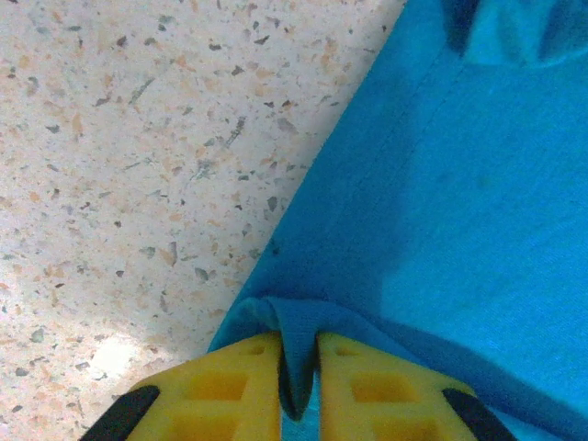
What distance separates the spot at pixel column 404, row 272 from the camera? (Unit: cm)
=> 8.9 centimetres.
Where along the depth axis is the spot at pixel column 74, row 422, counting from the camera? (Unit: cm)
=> 9.8 centimetres.
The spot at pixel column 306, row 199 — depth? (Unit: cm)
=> 8.7 centimetres.
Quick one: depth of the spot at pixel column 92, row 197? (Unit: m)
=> 0.087 metres.
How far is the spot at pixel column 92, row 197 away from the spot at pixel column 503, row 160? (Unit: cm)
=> 9.9 centimetres.
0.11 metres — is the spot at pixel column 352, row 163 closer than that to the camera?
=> Yes.
